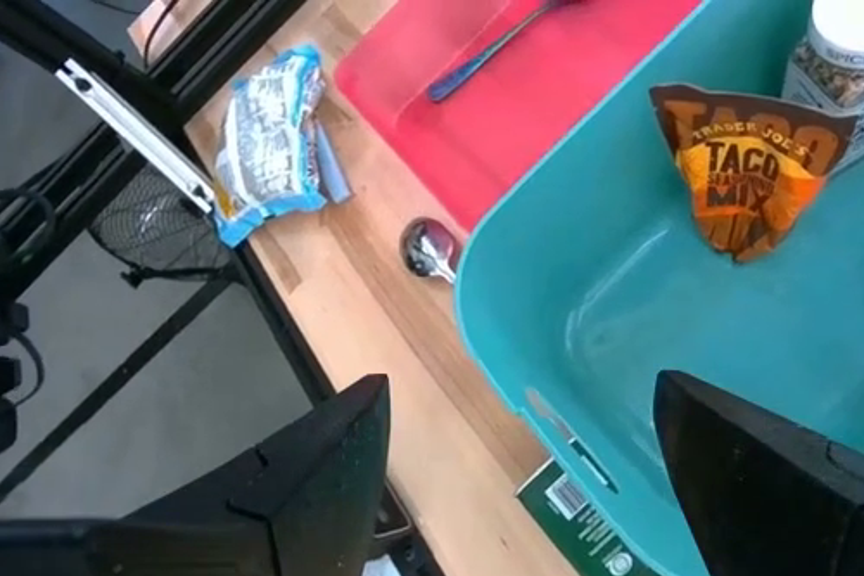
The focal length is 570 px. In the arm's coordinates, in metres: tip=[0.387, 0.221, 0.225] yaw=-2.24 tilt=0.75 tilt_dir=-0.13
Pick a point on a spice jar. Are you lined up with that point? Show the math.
Spice jar: at (857, 61)
Going straight down, the gripper lands at: (678, 441)
Gap right in the image ≈ 0.094 m
Gap up in the image ≈ 0.148 m
Image right, in the arm's axes = (cos(yaw), sin(yaw)) = (cos(-2.24), sin(-2.24)) = (-0.620, -0.784)
Image up, in the arm's axes = (-sin(yaw), cos(yaw)) = (0.784, -0.620)
Move = gap right × image right + gap up × image up = 0.094 × (-0.620, -0.784) + 0.148 × (0.784, -0.620) = (0.058, -0.165) m
Goal = tip + move = (0.387, 0.221) + (0.058, -0.165) = (0.445, 0.056) m
Distance to move = √(0.058² + (-0.165)²) = 0.175 m
Lined up (within 0.02 m)? 0.175 ≥ 0.02, so no
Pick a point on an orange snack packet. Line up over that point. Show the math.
Orange snack packet: at (757, 146)
Going straight down, the gripper lands at: (678, 441)
Gap right in the image ≈ 0.054 m
Gap up in the image ≈ 0.120 m
Image right, in the arm's axes = (cos(yaw), sin(yaw)) = (cos(-2.24), sin(-2.24)) = (-0.620, -0.784)
Image up, in the arm's axes = (-sin(yaw), cos(yaw)) = (0.784, -0.620)
Move = gap right × image right + gap up × image up = 0.054 × (-0.620, -0.784) + 0.120 × (0.784, -0.620) = (0.061, -0.117) m
Goal = tip + move = (0.387, 0.221) + (0.061, -0.117) = (0.448, 0.104) m
Distance to move = √(0.061² + (-0.117)²) = 0.132 m
Lined up already (within 0.02 m)? 0.132 ≥ 0.02, so no
